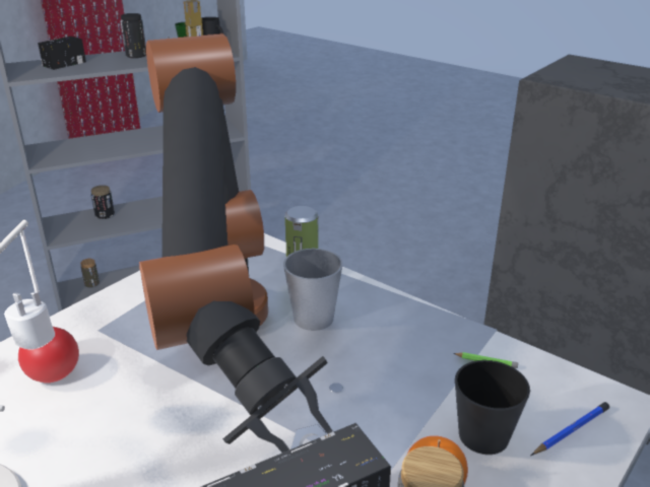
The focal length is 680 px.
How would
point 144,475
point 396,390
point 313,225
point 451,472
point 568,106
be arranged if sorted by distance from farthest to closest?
point 568,106 → point 313,225 → point 396,390 → point 144,475 → point 451,472

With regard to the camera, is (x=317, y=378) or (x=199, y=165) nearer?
(x=199, y=165)

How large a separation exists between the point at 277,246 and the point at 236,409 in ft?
1.390

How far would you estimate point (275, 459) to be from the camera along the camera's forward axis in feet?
1.862

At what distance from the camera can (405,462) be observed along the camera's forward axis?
65.2 centimetres

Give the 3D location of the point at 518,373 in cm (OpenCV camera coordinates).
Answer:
(23.4, 15.8, 82.5)

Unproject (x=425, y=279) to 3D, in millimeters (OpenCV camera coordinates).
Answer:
(421, 152, 2870)

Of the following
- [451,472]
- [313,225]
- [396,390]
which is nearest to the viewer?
[451,472]

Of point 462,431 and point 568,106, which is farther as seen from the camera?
point 568,106

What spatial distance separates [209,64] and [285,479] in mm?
604

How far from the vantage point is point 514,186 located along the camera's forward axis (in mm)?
2008

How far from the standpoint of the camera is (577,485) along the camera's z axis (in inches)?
30.89

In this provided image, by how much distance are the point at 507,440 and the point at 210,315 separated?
0.388 meters

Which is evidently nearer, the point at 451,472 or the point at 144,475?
the point at 451,472

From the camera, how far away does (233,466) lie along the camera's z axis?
80.9 centimetres

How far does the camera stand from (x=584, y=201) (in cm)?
188.8

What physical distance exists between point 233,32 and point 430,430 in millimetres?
1933

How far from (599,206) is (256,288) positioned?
1.183m

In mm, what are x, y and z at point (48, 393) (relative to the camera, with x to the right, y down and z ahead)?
(-372, 201, 918)

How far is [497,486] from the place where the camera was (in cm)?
78.3

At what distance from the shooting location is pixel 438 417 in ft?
2.882

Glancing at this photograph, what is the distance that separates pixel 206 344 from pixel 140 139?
200.4 centimetres

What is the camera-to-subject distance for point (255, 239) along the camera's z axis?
0.967 meters
